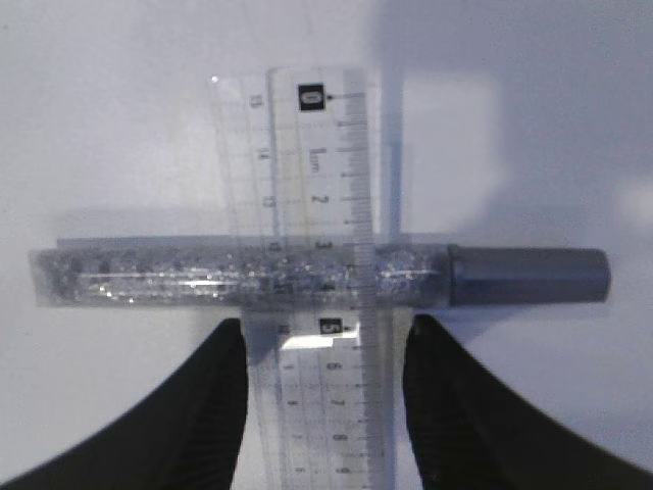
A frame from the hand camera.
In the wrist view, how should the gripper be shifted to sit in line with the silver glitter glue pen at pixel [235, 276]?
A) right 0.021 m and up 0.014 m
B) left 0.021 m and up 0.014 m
B)
